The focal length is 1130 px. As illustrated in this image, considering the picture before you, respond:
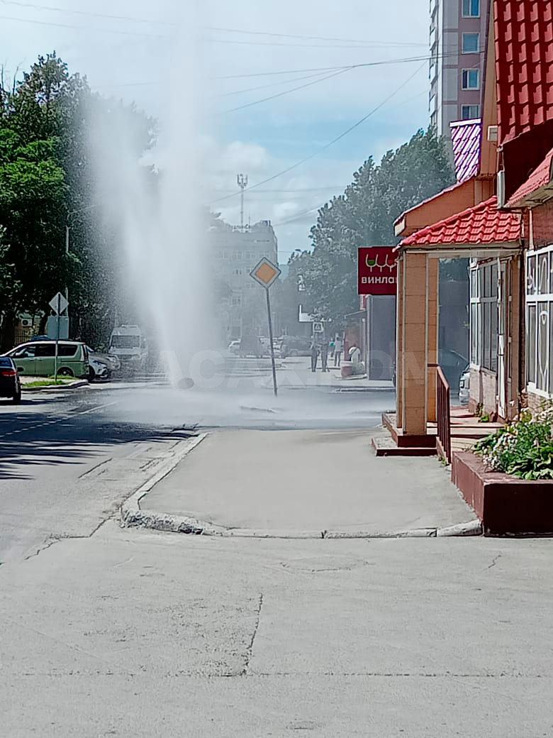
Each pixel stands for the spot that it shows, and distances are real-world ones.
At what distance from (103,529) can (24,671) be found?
4910 millimetres

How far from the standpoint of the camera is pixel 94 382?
4919 centimetres

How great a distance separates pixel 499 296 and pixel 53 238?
31.9m

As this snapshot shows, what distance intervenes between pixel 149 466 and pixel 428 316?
4.72m

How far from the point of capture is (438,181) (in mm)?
65062

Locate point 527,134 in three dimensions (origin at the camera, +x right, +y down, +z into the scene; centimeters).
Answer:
(308, -287, 1384)

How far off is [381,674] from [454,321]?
52795mm

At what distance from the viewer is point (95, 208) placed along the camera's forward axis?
55.8m

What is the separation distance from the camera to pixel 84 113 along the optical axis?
61.1 m

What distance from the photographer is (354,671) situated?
19.4 ft

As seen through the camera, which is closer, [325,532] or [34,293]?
[325,532]

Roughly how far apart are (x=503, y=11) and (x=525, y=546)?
28.1ft

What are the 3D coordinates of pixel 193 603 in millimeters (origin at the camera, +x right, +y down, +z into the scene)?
(-556, 1565, 7547)

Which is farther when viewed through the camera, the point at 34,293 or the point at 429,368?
the point at 34,293

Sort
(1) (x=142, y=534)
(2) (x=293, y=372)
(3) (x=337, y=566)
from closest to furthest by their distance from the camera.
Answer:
(3) (x=337, y=566), (1) (x=142, y=534), (2) (x=293, y=372)

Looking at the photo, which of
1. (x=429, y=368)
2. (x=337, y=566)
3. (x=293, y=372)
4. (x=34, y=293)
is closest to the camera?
(x=337, y=566)

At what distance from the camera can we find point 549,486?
9.56 metres

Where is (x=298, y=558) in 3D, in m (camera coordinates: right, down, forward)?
(0.18, 1.53, 9.14)

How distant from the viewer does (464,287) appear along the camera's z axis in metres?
57.3

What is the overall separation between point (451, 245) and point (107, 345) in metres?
47.3

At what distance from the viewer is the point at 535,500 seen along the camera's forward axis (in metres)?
9.62

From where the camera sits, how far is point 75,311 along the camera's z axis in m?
58.8

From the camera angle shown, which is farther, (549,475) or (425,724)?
(549,475)
